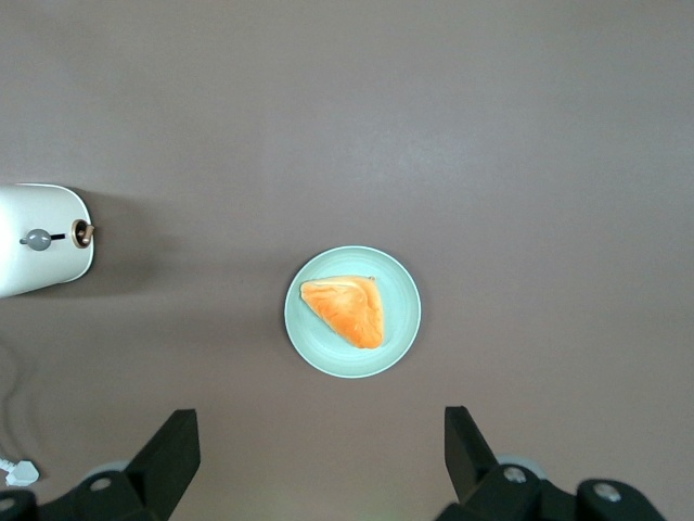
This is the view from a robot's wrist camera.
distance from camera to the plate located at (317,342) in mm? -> about 624 millimeters
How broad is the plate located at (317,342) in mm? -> about 198 millimeters
